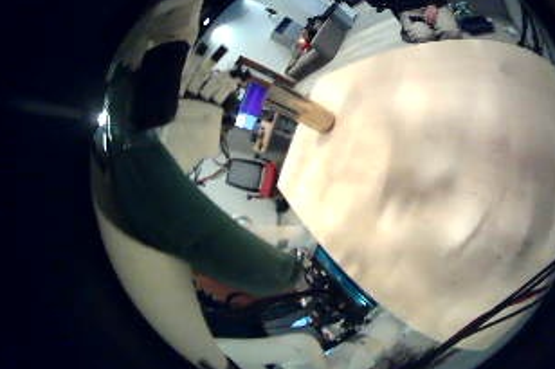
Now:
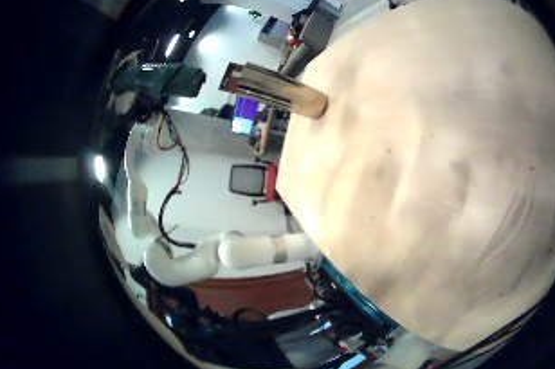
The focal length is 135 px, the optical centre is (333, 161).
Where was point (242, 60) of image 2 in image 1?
[253, 55]
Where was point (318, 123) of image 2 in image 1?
[324, 137]
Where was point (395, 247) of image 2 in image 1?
[374, 238]
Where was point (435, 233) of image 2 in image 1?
[402, 229]
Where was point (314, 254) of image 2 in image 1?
[309, 244]
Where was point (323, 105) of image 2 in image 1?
[330, 122]
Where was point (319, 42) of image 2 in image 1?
[330, 50]
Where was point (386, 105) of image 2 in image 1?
[380, 134]
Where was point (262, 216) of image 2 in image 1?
[256, 211]
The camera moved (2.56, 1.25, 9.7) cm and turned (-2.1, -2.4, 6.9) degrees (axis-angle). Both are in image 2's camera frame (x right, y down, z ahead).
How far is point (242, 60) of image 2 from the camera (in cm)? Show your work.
In image 1: (253, 55)
Lens distortion: too large to triangulate
Estimated depth ≈ 267.4 cm
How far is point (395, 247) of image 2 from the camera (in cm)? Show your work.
In image 1: (374, 238)
Lens distortion: too large to triangulate
Estimated depth ≈ 19.0 cm
